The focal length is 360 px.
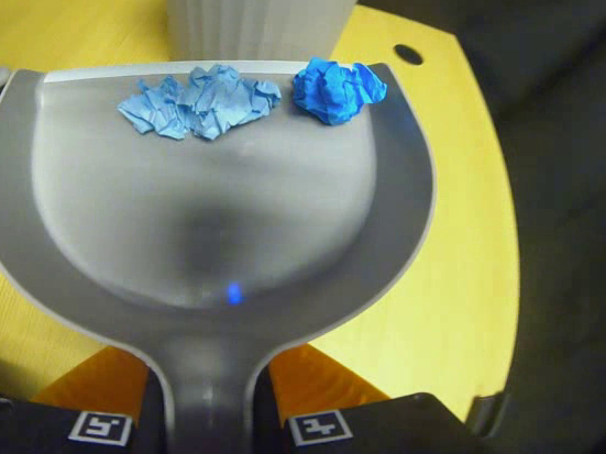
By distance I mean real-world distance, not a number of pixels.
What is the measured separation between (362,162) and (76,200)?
0.517ft

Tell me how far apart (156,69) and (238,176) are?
0.082 metres

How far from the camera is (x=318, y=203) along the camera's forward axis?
18.6 cm

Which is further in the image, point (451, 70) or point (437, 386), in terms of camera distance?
point (451, 70)

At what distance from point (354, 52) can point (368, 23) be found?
75 mm

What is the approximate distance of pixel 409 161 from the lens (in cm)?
17.9

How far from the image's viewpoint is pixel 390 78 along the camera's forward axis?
0.183m

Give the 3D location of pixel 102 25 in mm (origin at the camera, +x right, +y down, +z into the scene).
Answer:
(-206, -247, 275)

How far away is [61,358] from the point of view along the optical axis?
0.586ft

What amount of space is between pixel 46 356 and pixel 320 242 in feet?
0.643

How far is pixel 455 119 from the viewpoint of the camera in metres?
0.345

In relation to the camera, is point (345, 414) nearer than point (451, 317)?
Yes

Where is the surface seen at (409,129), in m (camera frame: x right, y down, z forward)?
(0.060, -0.056, 0.179)

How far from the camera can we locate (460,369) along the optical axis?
0.833ft

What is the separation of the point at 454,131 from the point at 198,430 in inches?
14.22

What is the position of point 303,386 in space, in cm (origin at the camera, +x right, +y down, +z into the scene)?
(0.3, 5.6, 10.0)

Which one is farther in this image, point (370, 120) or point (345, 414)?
point (370, 120)

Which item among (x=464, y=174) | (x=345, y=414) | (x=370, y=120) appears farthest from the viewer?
(x=464, y=174)

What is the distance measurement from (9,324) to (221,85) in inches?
9.10

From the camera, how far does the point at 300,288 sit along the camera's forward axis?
0.166 metres

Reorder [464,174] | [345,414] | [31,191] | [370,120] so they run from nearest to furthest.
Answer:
[345,414] → [31,191] → [370,120] → [464,174]

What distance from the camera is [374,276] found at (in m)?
0.154

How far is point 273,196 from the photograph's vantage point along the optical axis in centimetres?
18.0
